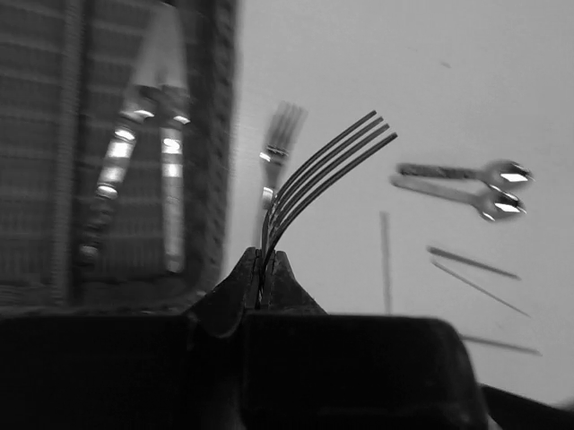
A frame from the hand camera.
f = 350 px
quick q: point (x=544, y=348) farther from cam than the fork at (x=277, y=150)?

Yes.

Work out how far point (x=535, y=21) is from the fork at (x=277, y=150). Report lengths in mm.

~457 millimeters.

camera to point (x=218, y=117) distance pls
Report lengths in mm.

~257 millimeters.

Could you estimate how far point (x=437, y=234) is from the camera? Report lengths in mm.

~436 millimeters.

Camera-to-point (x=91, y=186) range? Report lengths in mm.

~264 millimeters.

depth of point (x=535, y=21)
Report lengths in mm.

~499 millimeters.

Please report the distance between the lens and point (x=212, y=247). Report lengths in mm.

~257 millimeters.

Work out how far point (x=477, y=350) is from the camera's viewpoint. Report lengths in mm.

~482 millimeters.

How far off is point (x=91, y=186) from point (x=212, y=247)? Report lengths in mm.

~103 millimeters.

